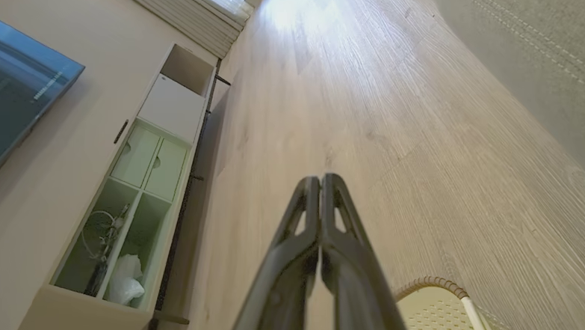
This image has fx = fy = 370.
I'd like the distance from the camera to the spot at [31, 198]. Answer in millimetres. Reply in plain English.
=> Seen from the camera, the spot at [31, 198] lies at a depth of 1742 millimetres.
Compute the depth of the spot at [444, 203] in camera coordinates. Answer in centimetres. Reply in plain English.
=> The distance between the lens and the spot at [444, 203] is 67 centimetres.
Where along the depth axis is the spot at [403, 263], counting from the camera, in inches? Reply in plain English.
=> The z-distance from the camera to the spot at [403, 263] is 28 inches.
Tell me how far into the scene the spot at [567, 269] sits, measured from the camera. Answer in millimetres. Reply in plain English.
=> The spot at [567, 269] appears at a camera distance of 464 millimetres.
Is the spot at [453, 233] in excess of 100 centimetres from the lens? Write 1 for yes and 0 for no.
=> 0
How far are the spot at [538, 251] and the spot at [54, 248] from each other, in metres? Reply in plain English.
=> Straight-line distance, the spot at [538, 251] to the spot at [54, 248]: 1.79 metres.
